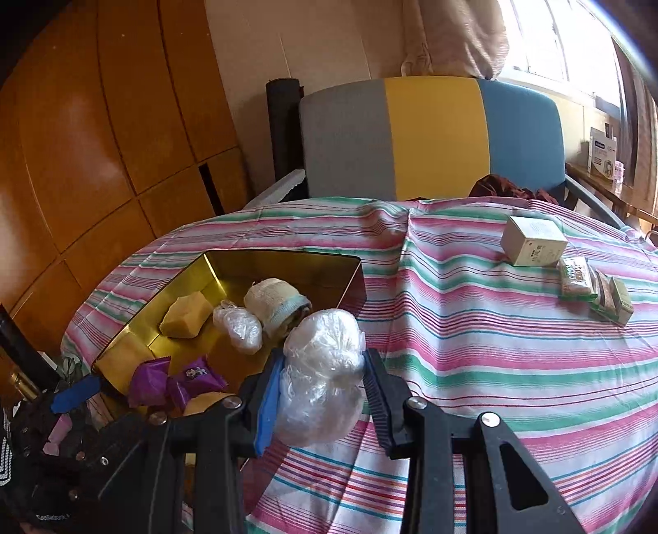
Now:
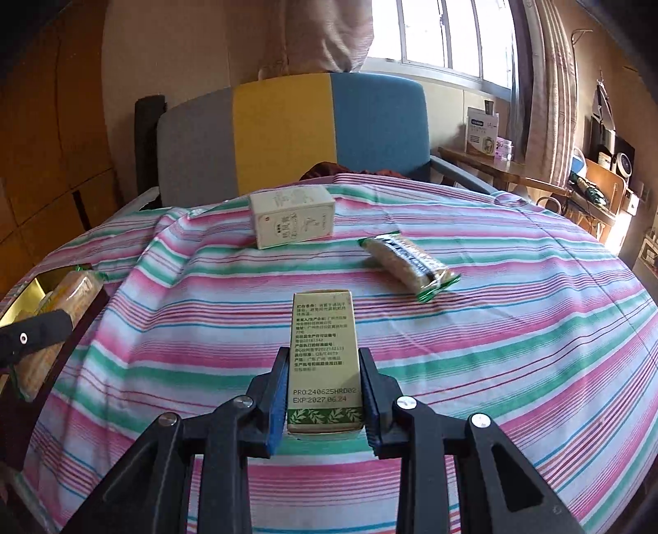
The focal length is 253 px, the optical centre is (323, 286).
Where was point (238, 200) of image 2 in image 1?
[462, 209]
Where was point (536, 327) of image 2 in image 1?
out of view
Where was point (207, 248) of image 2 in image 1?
[466, 257]
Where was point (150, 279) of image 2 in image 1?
[424, 282]
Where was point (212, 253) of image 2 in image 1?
[475, 264]
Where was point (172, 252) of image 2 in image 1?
[425, 255]
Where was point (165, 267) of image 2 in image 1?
[428, 271]
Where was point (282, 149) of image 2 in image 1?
[440, 150]
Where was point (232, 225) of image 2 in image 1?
[471, 235]
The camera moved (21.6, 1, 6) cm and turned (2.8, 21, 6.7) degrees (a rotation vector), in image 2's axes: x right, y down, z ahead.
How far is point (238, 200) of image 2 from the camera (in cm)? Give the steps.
In image 1: (462, 209)
Lens distortion: too large to triangulate
Depth by eye ≈ 39.1 cm
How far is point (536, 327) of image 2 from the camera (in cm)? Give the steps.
In image 1: out of view, so can't triangulate
Depth by eye ≈ 17.5 cm
